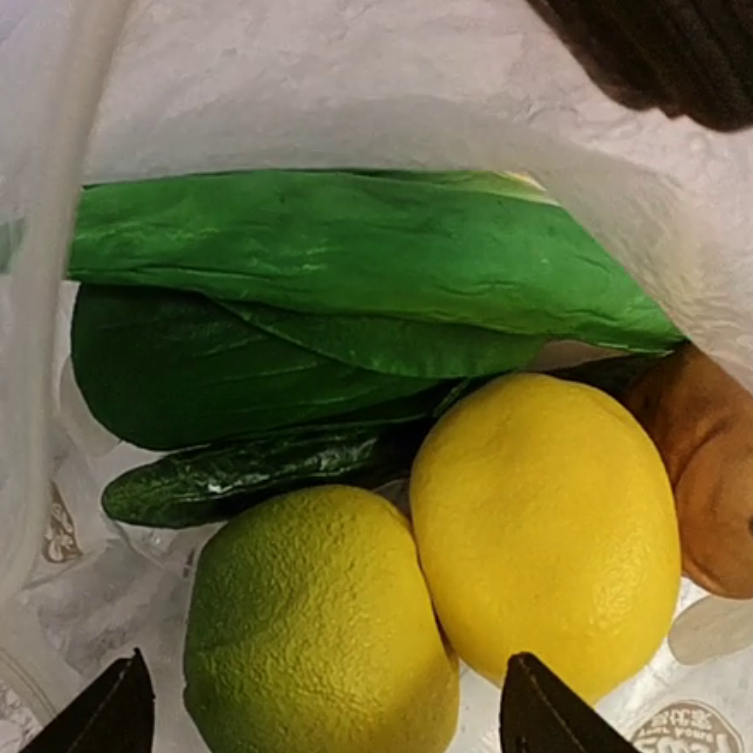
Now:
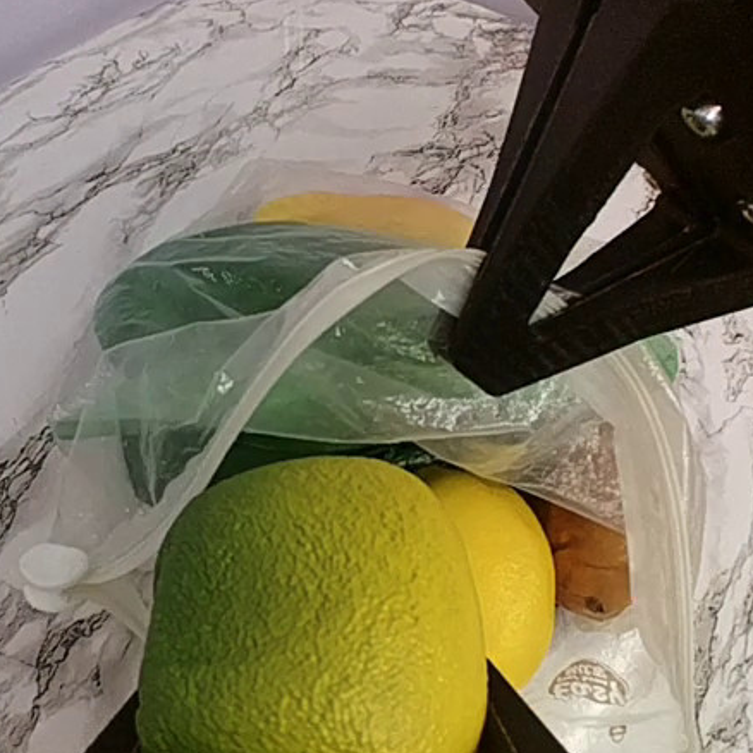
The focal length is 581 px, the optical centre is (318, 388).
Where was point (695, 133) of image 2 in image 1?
moved
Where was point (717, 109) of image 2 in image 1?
moved
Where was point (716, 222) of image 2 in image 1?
moved
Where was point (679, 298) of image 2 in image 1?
moved
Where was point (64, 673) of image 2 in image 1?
hidden
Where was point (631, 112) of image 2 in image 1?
moved
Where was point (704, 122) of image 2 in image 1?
moved
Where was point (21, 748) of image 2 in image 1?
out of view
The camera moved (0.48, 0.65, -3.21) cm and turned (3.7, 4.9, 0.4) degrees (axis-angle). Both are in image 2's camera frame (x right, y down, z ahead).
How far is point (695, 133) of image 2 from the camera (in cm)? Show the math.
In image 1: it moved, so can't triangulate
Estimated depth ≈ 7.0 cm
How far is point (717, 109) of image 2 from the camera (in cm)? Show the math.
In image 1: it moved, so can't triangulate
Estimated depth ≈ 6.4 cm
